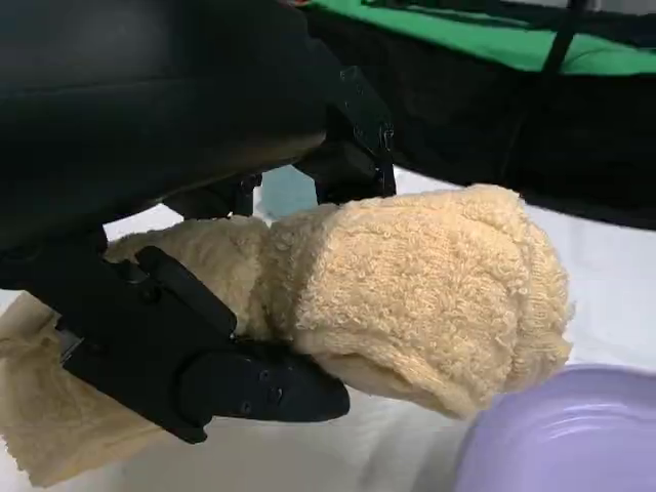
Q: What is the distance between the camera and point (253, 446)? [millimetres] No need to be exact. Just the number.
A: 183
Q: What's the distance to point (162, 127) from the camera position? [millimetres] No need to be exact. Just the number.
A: 63
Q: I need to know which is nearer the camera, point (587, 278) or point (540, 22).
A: point (587, 278)
